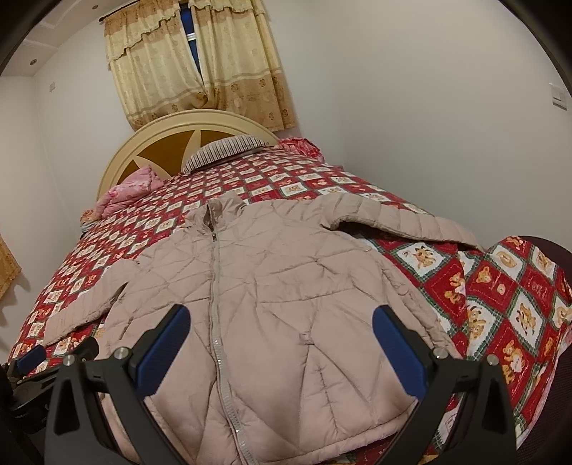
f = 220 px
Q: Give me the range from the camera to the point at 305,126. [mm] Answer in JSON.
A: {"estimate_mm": 1693}
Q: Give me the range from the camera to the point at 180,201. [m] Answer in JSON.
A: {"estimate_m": 0.872}
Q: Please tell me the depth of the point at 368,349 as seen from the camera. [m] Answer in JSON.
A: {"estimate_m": 0.183}
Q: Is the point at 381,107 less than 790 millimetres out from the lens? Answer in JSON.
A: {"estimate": false}
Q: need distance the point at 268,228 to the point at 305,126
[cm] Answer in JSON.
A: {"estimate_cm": 160.8}
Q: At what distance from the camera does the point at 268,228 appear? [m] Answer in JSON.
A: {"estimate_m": 0.441}
